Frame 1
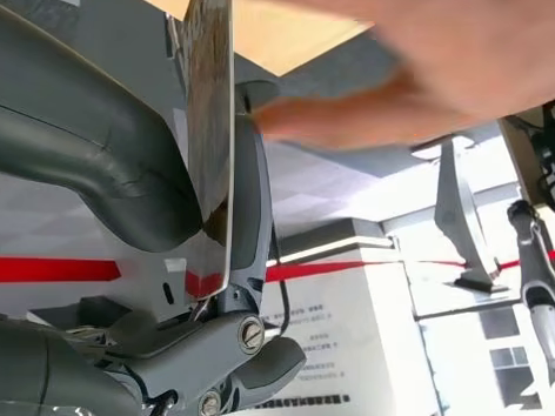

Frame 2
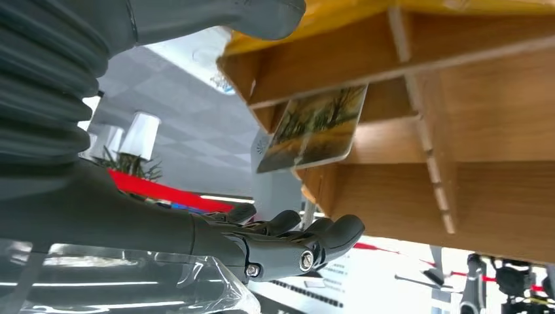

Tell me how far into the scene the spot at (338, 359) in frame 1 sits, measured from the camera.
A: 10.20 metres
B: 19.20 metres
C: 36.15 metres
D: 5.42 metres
D
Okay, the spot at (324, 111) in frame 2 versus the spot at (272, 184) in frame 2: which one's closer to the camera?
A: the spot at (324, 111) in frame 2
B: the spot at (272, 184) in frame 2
A
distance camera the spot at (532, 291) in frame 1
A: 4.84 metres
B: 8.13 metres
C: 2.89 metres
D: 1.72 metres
D
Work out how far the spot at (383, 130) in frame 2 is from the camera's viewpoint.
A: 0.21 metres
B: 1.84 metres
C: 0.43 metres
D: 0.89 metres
A
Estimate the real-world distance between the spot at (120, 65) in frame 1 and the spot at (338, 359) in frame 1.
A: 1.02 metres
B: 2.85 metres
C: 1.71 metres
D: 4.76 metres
D
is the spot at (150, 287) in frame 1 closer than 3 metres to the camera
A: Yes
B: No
A
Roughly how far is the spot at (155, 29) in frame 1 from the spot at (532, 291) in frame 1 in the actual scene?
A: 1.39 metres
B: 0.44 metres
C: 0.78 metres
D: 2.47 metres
A
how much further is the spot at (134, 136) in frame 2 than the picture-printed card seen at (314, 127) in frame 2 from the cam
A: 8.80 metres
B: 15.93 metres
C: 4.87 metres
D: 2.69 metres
D
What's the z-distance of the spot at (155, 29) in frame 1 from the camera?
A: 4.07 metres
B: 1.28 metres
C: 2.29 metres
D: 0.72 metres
B
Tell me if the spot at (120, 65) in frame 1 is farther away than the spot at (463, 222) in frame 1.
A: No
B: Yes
A
